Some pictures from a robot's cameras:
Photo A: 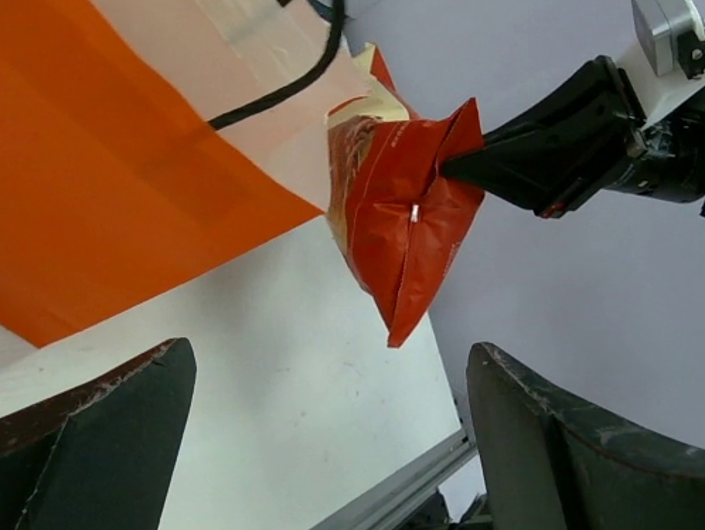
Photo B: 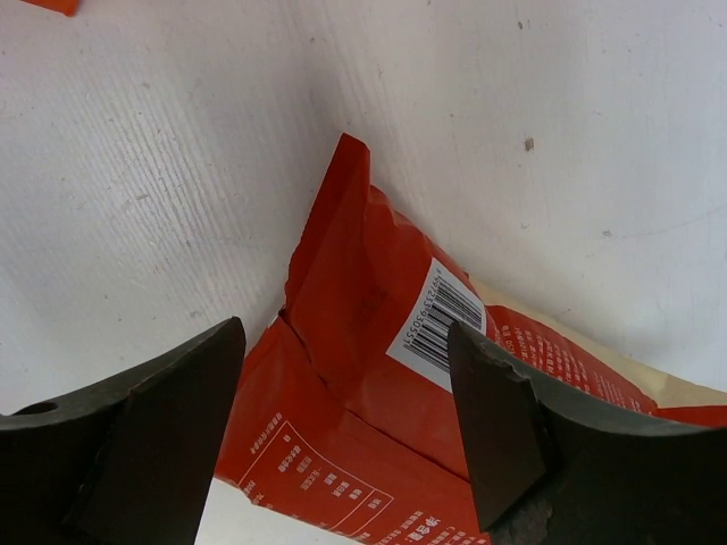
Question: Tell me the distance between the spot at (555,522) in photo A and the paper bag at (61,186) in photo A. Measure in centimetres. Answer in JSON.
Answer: {"result_cm": 23.9}

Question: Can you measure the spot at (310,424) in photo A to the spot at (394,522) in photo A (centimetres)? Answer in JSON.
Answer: {"result_cm": 15.9}

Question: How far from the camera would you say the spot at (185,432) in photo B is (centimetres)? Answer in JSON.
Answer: {"result_cm": 10.0}

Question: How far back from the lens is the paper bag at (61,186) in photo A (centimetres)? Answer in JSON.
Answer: {"result_cm": 24.5}

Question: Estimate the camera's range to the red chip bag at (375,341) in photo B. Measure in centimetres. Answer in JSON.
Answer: {"result_cm": 16.9}

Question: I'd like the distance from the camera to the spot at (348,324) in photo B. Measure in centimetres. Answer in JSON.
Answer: {"result_cm": 16.9}

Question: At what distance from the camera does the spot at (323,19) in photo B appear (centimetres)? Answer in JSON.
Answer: {"result_cm": 19.5}

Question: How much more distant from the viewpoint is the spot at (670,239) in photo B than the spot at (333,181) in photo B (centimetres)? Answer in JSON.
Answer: {"result_cm": 7.8}

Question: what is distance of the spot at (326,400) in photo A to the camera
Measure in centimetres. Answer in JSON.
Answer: {"result_cm": 60.3}

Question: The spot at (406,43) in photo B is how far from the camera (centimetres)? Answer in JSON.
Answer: {"result_cm": 20.3}

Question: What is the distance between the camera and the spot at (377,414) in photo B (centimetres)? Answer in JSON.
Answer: {"result_cm": 17.4}

